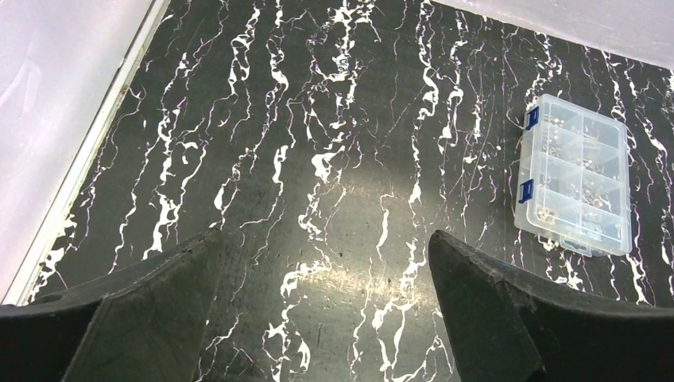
Question: In this picture, how far from the camera is the spot at (299, 83)? In inches, please. Tell me briefly.
Answer: 18.5 inches from the camera.

Question: Judging by depth only, is the spot at (487, 74) nearer to the viewer than the spot at (217, 171)? (yes/no)
Answer: no

Question: What's the as-the-crow-flies distance from the spot at (302, 91) to the spot at (60, 365)? In inches, please. Tell me briefly.
Answer: approx 17.1 inches

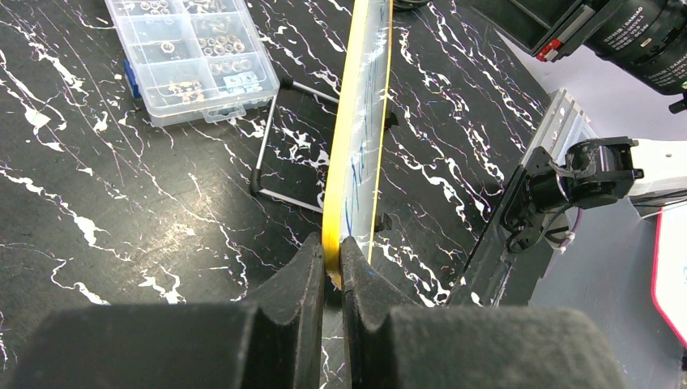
Question: In this picture, how far from the camera is the spot at (545, 31)? In inches, please. Tell me briefly.
Answer: 11.4 inches from the camera.

Question: Judging by depth only, is the spot at (37, 87) nearer to the viewer than the spot at (394, 28)? (yes/no)
Answer: yes

Question: What's the as-the-crow-flies distance from the spot at (545, 31) to the spot at (434, 215)? In inches, please. Tell me briefly.
Answer: approx 10.0 inches

